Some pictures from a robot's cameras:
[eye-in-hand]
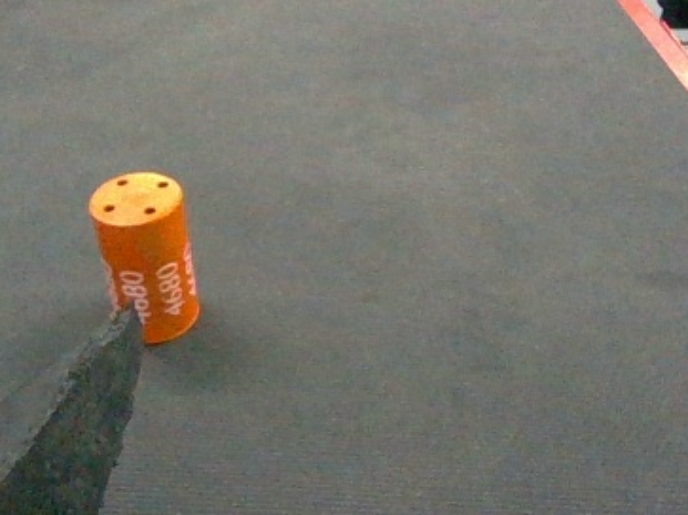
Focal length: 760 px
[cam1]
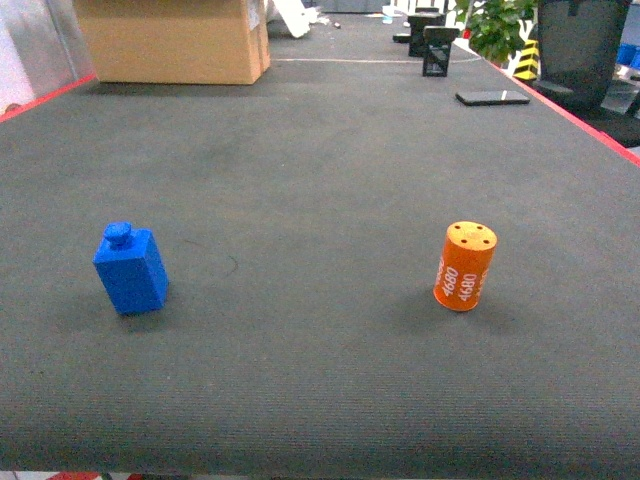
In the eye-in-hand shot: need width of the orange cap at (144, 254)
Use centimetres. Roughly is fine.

Approximately 4 centimetres

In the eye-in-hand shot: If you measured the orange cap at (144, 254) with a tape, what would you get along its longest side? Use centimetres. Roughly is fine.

Approximately 9 centimetres

